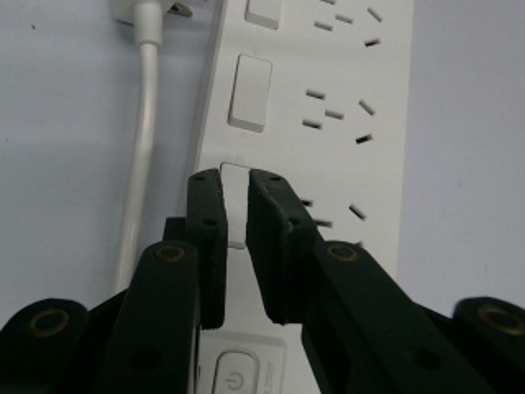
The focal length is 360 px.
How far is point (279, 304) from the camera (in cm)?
7.8
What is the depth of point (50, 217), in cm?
13.7
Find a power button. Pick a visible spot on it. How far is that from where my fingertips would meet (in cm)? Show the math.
Where the fingertips would meet: at (241, 203), depth ≈ 11.2 cm
Power button: at (237, 365), depth ≈ 11.7 cm
Forward = object depth - fingertip depth = 11.7 - 11.2 = 0.5 cm
Right of the fingertips ≈ -0.1 cm
Down from the fingertips ≈ 5.4 cm
Distance = sqrt(forward^2 + right^2 + down^2) = sqrt(0.5^2 + (-0.1)^2 + 5.4^2) = 5.4 cm
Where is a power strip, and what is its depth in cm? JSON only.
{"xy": [302, 107], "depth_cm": 13.8}
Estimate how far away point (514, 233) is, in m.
0.181
